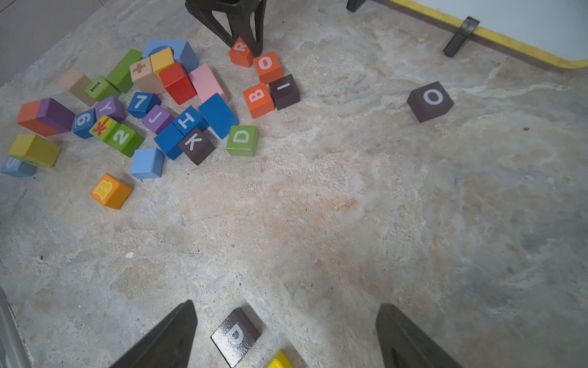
How wide does the green block at column 243, row 136 measure?
A. 6.5 centimetres
B. 12.1 centimetres
C. 1.9 centimetres
D. 3.5 centimetres
Answer:
D. 3.5 centimetres
How far apart are the green block at column 243, row 136 and the blue block at column 144, row 101 in real space, point to point?
A. 1.5 centimetres
B. 3.2 centimetres
C. 15.6 centimetres
D. 7.1 centimetres
Answer:
C. 15.6 centimetres
I want the one farther from the camera, the green block at column 243, row 136 or the blue block at column 144, row 101.
A. the blue block
B. the green block
Answer:
A. the blue block
